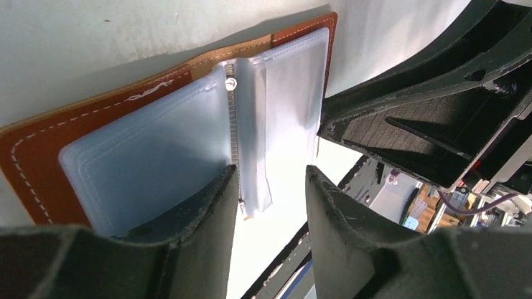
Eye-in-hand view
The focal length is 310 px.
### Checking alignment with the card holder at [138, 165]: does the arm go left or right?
left

